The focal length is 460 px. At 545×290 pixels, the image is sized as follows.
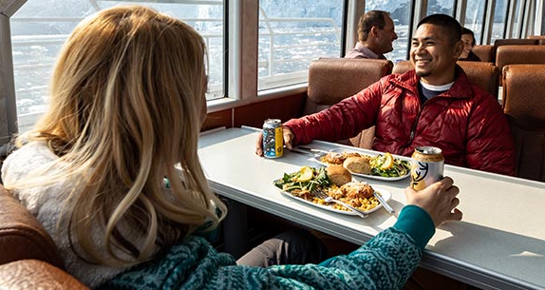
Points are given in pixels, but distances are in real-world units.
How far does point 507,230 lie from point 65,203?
1044 mm

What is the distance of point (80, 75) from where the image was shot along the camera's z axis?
723 mm

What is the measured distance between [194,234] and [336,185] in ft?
2.33

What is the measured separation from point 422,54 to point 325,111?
0.49 m

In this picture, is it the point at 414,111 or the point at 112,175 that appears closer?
the point at 112,175

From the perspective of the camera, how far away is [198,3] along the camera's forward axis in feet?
12.3

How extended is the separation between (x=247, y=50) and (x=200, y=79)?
77.7 inches

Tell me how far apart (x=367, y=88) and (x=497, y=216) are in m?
1.10

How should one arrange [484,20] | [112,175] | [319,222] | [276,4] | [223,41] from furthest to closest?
[484,20] → [276,4] → [223,41] → [319,222] → [112,175]

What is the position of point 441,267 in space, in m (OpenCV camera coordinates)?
(0.38, 0.27, 1.05)

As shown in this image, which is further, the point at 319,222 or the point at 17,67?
the point at 17,67

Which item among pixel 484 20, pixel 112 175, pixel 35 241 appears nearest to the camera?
pixel 35 241

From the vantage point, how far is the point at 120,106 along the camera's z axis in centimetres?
71

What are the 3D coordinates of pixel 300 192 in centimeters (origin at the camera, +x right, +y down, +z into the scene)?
(8, 14, 138)

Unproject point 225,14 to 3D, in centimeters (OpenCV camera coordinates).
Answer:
(-28, -76, 268)

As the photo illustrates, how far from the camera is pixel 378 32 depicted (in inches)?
129

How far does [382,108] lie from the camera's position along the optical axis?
2179 mm

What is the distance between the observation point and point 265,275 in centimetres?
76

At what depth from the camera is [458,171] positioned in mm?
1668

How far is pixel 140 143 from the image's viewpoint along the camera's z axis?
715 mm

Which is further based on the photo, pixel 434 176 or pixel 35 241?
pixel 434 176

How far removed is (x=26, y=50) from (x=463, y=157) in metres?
2.41

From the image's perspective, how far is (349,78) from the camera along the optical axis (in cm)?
268
